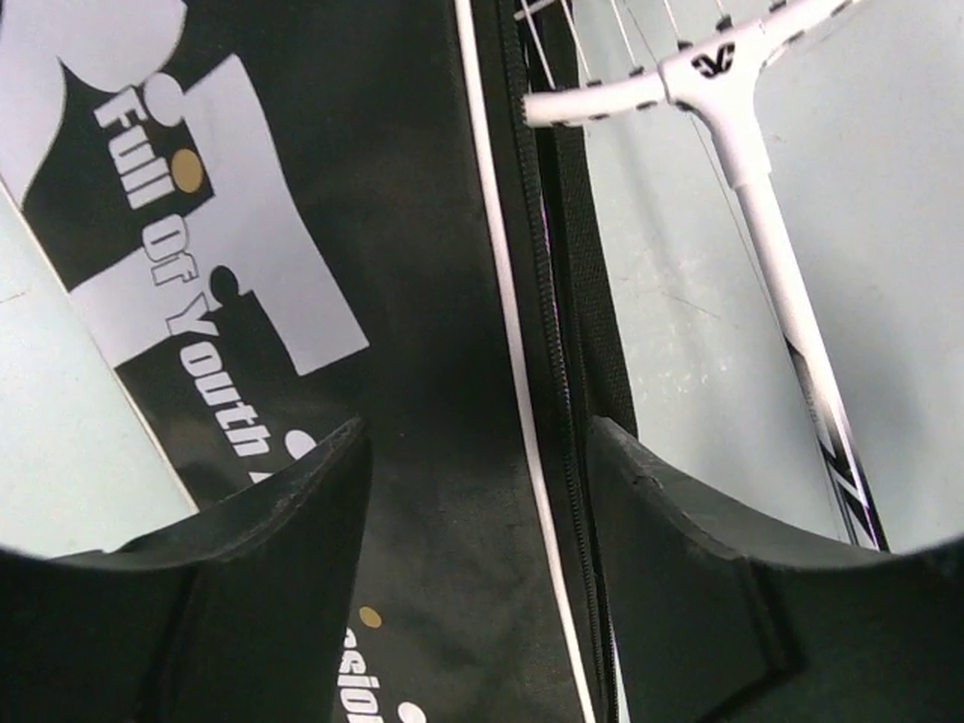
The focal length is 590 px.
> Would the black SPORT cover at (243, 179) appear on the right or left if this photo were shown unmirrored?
left
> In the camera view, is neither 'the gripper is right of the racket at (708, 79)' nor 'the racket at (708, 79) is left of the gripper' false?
no
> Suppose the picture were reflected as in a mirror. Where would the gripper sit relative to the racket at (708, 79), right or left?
right
